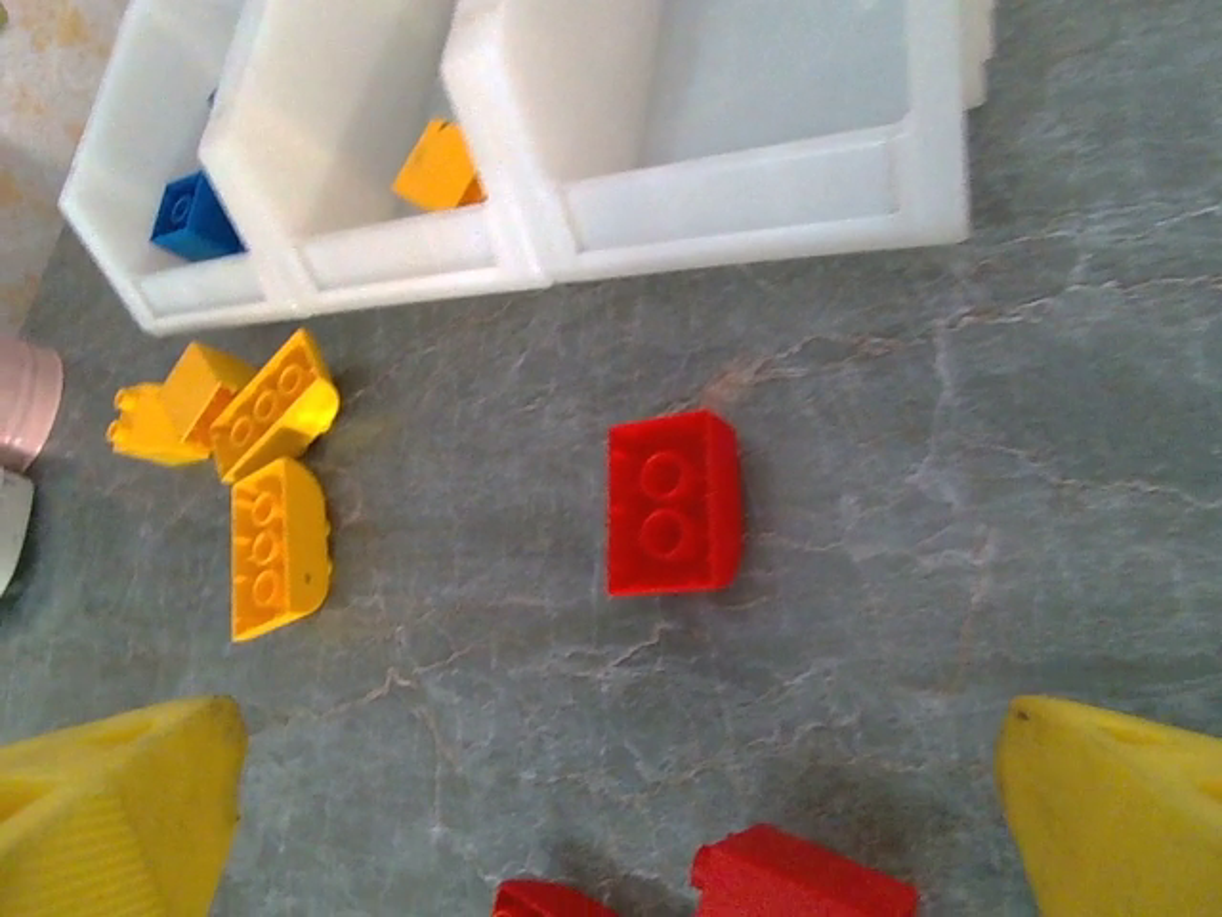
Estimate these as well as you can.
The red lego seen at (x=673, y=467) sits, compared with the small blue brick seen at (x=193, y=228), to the right in the photo.
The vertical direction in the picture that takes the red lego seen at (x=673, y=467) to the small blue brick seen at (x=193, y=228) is up.
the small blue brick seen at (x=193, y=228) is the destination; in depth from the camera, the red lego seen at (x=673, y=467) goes farther
